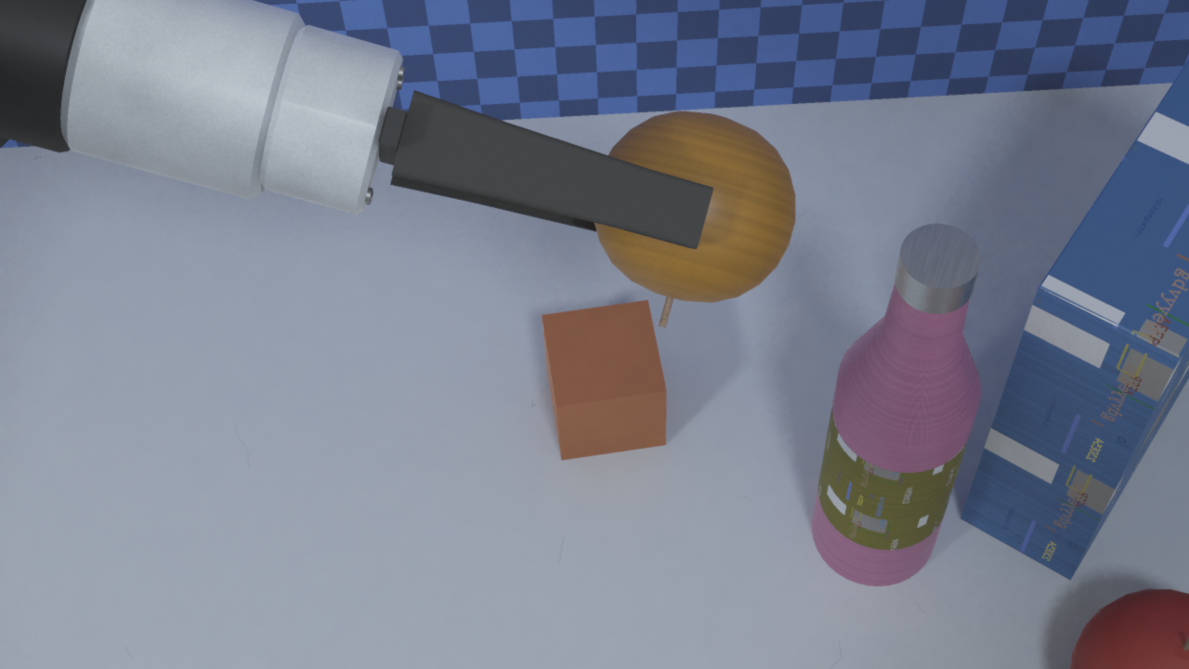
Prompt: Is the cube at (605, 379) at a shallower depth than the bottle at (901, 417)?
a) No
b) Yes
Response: a) No

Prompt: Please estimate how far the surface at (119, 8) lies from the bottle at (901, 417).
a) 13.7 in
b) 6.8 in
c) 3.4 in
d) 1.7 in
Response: a) 13.7 in

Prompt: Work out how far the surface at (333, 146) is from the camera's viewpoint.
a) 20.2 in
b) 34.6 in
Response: a) 20.2 in

